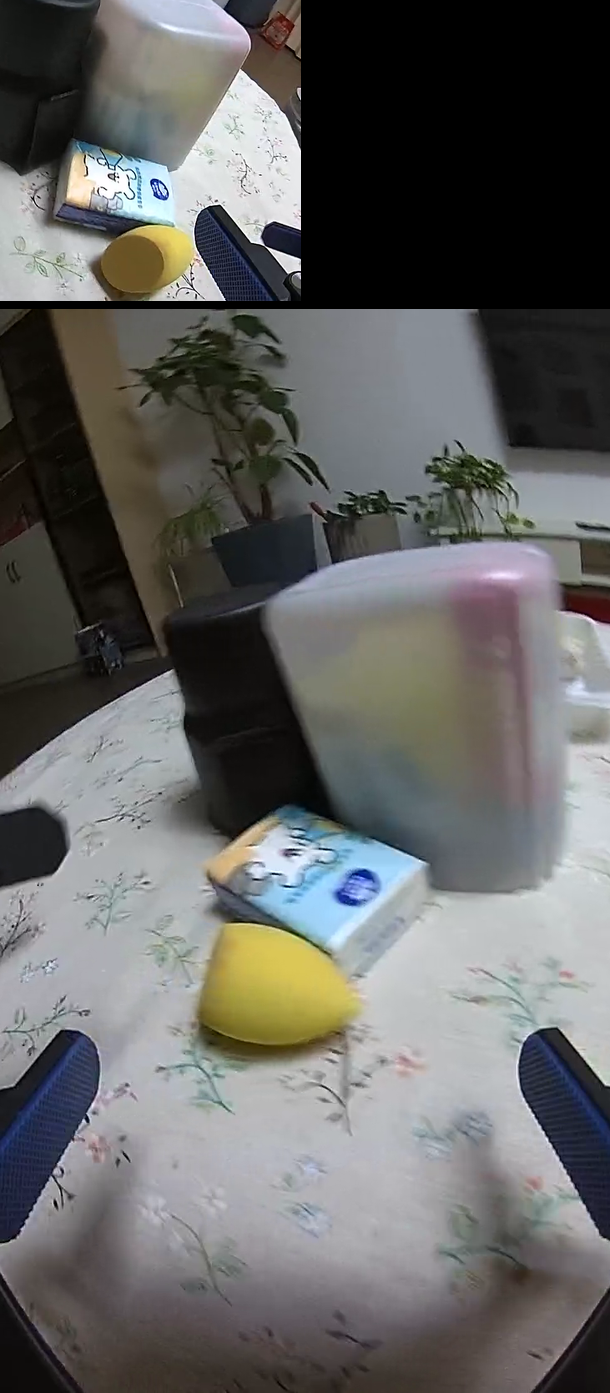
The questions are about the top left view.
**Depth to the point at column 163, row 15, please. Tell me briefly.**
About 18.4 centimeters.

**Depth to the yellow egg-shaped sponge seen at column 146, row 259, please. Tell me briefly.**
About 17.7 centimeters.

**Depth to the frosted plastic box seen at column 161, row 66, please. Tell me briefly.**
About 19.2 centimeters.

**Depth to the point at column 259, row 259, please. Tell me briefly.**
About 9.0 centimeters.

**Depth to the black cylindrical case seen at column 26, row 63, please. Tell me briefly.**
About 17.1 centimeters.

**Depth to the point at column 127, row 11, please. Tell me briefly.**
About 17.8 centimeters.

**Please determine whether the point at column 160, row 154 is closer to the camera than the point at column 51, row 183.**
no

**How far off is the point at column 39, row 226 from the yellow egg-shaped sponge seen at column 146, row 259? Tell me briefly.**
About 6.6 centimeters apart.

